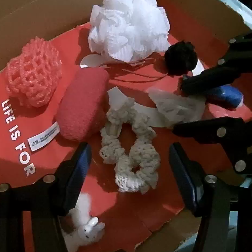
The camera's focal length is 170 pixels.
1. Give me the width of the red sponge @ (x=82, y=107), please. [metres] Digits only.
0.040
